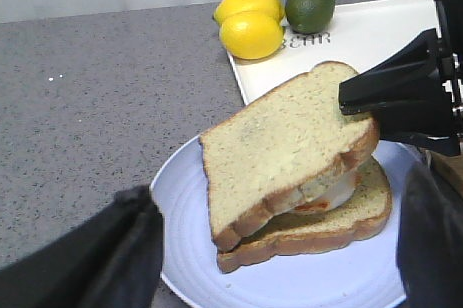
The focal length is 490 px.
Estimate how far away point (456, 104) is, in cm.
29.8
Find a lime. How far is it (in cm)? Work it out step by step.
Pixel: (310, 3)
Edges: (285, 6), (334, 6)
Size in the image = 334 − 285 = 49 px
True size ≈ 6.4 cm
Depth = focal length × true size / size in the image = 490 × 6.4 / 49 = 64.0 cm
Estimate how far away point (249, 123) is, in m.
0.387
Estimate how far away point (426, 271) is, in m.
0.094
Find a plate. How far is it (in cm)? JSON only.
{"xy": [269, 286], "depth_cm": 34.0}
